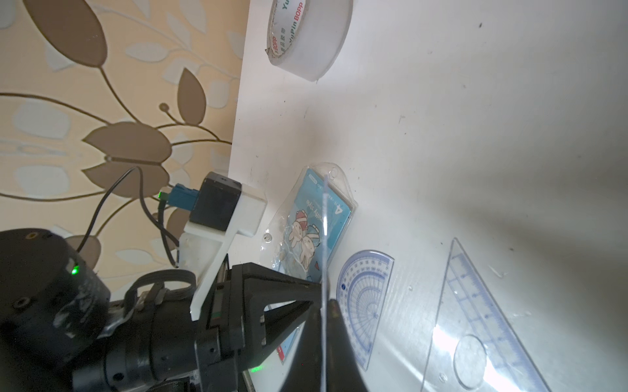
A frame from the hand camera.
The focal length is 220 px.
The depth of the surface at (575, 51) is 9.1 centimetres.
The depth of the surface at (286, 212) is 28.6 centimetres.
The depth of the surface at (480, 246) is 11.5 centimetres.
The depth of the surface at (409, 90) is 15.2 centimetres.
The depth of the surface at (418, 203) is 14.2 centimetres.
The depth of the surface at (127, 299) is 16.6 centimetres.
